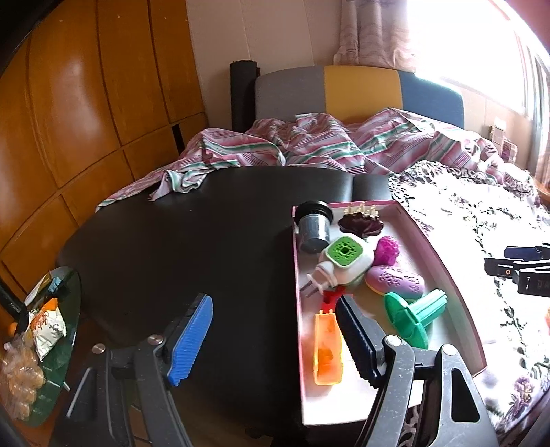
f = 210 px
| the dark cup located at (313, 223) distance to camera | 27.0 centimeters |
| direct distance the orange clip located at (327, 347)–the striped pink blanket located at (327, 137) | 67.3 centimeters |
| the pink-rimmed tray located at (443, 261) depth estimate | 19.8 centimeters |
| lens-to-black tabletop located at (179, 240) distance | 36.5 centimeters |
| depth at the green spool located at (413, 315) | 15.6 centimeters |
